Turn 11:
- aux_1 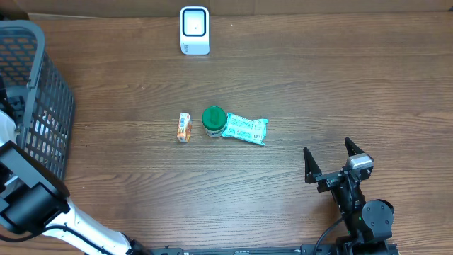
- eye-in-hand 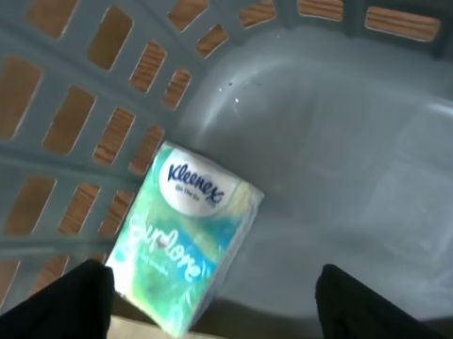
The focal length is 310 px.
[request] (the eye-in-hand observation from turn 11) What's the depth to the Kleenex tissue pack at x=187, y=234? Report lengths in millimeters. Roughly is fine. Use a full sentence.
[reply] From the lens, the Kleenex tissue pack at x=187, y=234 is about 135 millimeters away.
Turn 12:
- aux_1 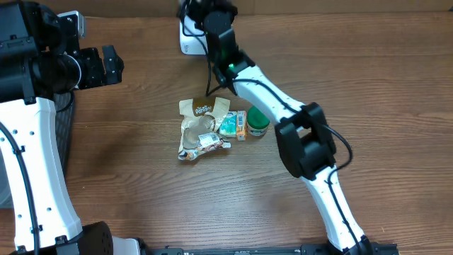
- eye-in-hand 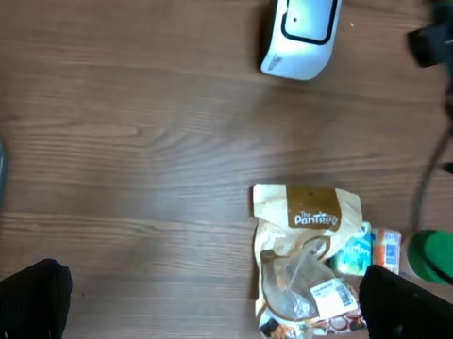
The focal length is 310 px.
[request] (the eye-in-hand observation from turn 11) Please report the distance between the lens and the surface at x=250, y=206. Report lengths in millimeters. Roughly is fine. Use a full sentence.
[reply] The image puts the surface at x=250, y=206 at a depth of 136 millimeters.
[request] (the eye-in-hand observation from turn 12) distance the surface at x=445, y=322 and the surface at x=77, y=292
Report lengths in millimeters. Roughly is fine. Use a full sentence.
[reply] Between the surface at x=445, y=322 and the surface at x=77, y=292, the distance is 399 millimeters.
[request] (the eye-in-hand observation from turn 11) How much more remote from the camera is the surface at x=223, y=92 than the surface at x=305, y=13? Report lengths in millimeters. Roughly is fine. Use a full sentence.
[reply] Seen from the camera, the surface at x=223, y=92 lies further off than the surface at x=305, y=13 by about 28 millimeters.
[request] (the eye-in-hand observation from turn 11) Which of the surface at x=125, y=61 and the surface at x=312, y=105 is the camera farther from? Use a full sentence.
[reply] Between the surface at x=125, y=61 and the surface at x=312, y=105, the one lying at greater depth is the surface at x=312, y=105.
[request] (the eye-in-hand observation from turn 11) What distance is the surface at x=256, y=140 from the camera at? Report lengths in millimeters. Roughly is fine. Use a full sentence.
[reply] Along the camera's viewing axis, the surface at x=256, y=140 is 160 millimeters out.
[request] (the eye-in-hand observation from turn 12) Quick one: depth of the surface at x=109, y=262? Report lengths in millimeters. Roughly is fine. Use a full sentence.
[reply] From where the picture was taken, the surface at x=109, y=262 is about 381 millimeters away.
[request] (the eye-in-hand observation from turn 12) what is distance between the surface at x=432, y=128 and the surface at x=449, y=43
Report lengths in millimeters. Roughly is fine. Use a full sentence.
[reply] The straight-line distance between the surface at x=432, y=128 and the surface at x=449, y=43 is 326 millimeters.
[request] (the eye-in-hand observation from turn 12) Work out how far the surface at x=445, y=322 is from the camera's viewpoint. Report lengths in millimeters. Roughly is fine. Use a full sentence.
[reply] The surface at x=445, y=322 has a depth from the camera of 65 millimeters.
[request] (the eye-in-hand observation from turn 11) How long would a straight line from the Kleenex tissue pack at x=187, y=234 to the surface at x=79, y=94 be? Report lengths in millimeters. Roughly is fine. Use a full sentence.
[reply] The Euclidean distance from the Kleenex tissue pack at x=187, y=234 to the surface at x=79, y=94 measures 72 millimeters.
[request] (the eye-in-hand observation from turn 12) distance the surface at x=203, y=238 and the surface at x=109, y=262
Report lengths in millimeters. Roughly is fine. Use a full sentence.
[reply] The vector from the surface at x=203, y=238 to the surface at x=109, y=262 has a length of 123 millimeters.
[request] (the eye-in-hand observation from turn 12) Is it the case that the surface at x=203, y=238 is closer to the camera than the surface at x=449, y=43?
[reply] no
